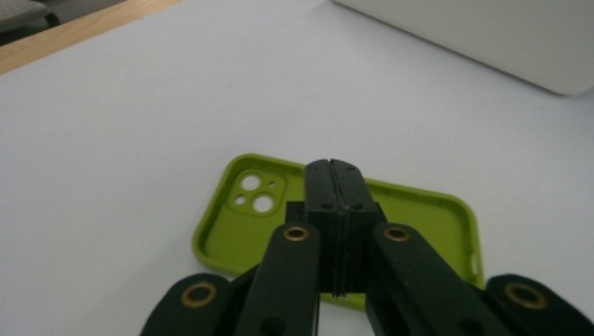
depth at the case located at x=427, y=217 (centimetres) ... 18.6
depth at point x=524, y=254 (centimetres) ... 17.3
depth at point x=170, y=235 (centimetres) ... 18.0
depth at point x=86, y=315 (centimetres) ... 15.4
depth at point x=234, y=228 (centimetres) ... 18.1
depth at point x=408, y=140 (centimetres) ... 22.4
